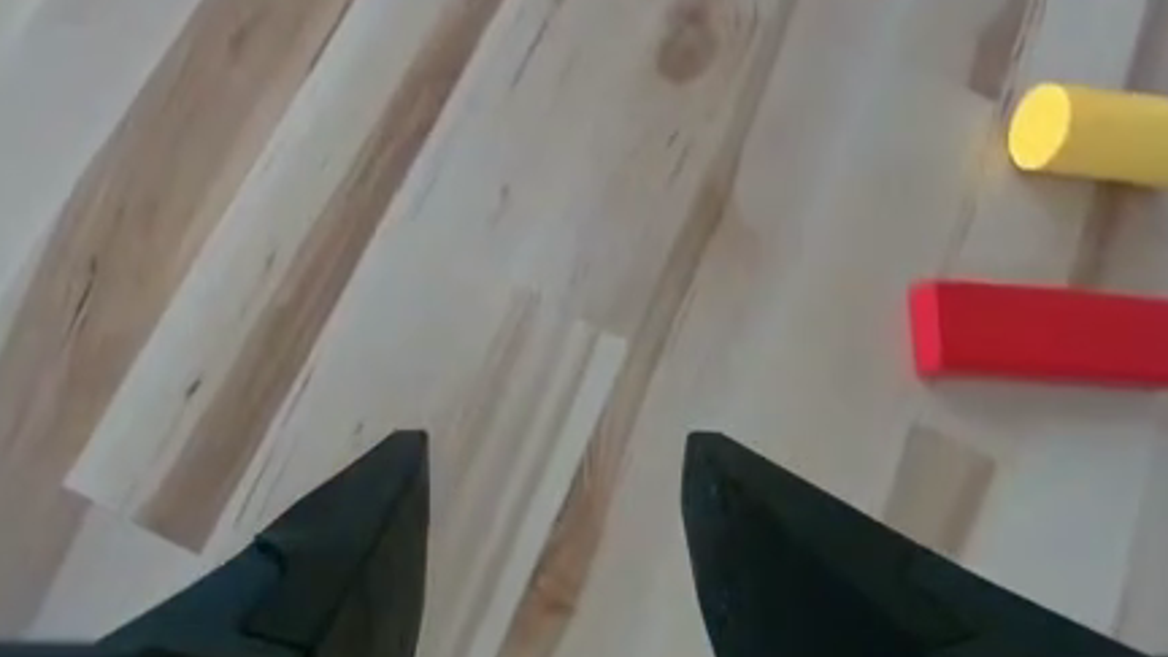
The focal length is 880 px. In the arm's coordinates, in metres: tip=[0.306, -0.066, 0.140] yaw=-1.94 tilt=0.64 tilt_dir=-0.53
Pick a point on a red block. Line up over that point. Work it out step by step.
Red block: pixel (1053, 333)
Spot straight below the gripper: (461, 536)
Gap right in the picture ≈ 0.190 m
Gap up in the picture ≈ 0.064 m
Picture right, in the arm's axes = (cos(yaw), sin(yaw)) = (cos(-1.94), sin(-1.94)) = (-0.361, -0.933)
Picture up, in the arm's axes = (-sin(yaw), cos(yaw)) = (0.933, -0.361)
Move = gap right × picture right + gap up × picture up = 0.190 × (-0.361, -0.933) + 0.064 × (0.933, -0.361) = (-0.009, -0.200) m
Target = tip + move = (0.306, -0.066) + (-0.009, -0.200) = (0.297, -0.266) m
Distance to move = √((-0.009)² + (-0.200)²) = 0.200 m
Lined up before the move (within 0.02 m)? 0.200 ≥ 0.02, so no
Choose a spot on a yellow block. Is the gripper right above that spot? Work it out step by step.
Yellow block: pixel (1136, 139)
Spot straight below the gripper: (461, 536)
Gap right in the picture ≈ 0.222 m
Gap up in the picture ≈ 0.129 m
Picture right, in the arm's axes = (cos(yaw), sin(yaw)) = (cos(-1.94), sin(-1.94)) = (-0.361, -0.933)
Picture up, in the arm's axes = (-sin(yaw), cos(yaw)) = (0.933, -0.361)
Move = gap right × picture right + gap up × picture up = 0.222 × (-0.361, -0.933) + 0.129 × (0.933, -0.361) = (0.040, -0.254) m
Target = tip + move = (0.306, -0.066) + (0.040, -0.254) = (0.346, -0.320) m
Distance to move = √(0.040² + (-0.254)²) = 0.257 m
Lined up (within 0.02 m)? 0.257 ≥ 0.02, so no
